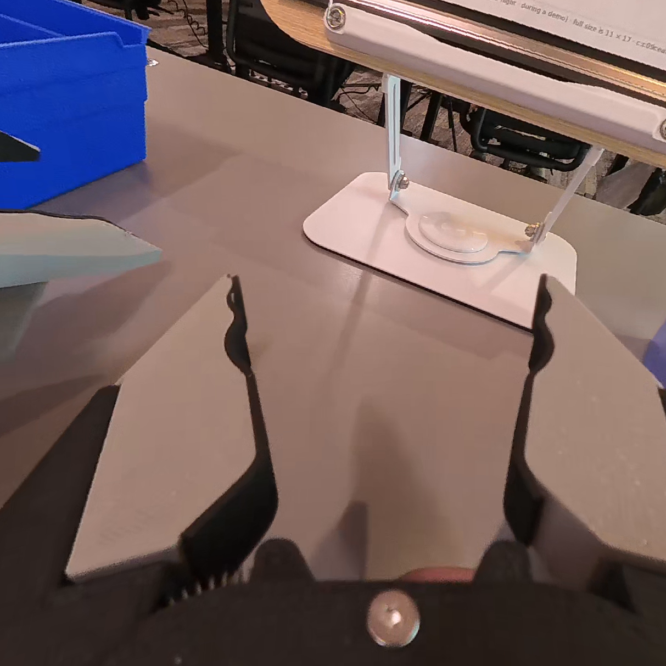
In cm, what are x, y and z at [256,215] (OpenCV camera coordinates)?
(-5.8, -9.7, 36.8)

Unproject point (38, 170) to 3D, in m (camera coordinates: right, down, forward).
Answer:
(-0.192, -0.110, 0.322)

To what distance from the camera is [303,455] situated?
21.7 centimetres

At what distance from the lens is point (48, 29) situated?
376mm

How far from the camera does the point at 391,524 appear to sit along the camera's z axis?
0.197m

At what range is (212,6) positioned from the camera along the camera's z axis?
100.57 inches

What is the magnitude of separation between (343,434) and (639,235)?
431 mm

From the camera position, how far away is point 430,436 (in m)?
0.232

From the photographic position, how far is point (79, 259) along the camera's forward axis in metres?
0.168

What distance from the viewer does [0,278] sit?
15.2 cm

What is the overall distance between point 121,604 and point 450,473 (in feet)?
0.601

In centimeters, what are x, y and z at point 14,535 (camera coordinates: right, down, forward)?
(-4.3, 2.8, 6.9)

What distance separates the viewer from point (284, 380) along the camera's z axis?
0.249 metres

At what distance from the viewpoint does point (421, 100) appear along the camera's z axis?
10.243ft
